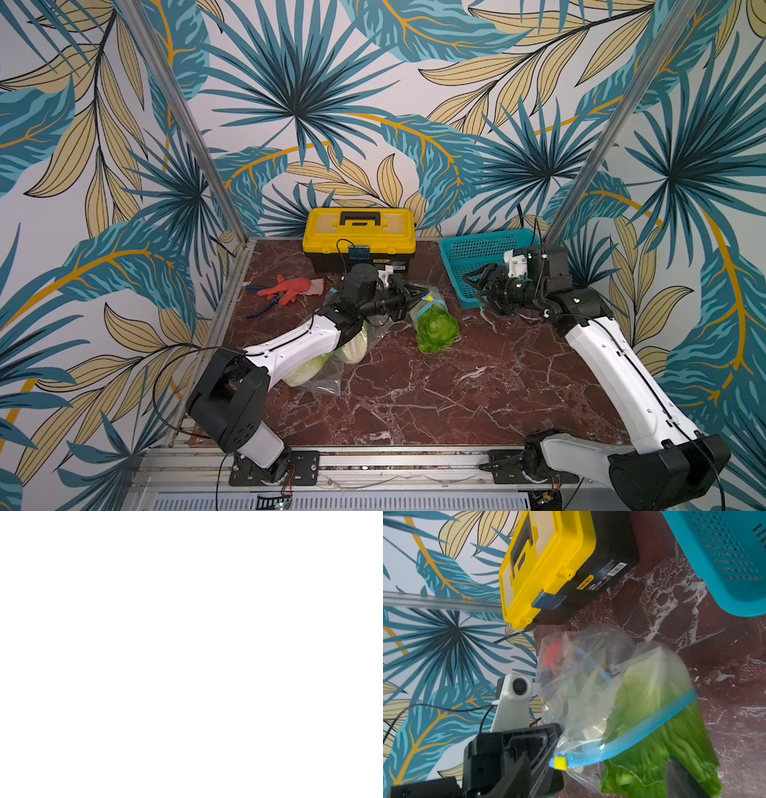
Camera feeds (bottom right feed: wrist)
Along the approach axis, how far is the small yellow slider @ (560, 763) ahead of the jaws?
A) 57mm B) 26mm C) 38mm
A
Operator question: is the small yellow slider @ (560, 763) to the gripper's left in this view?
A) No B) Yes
B
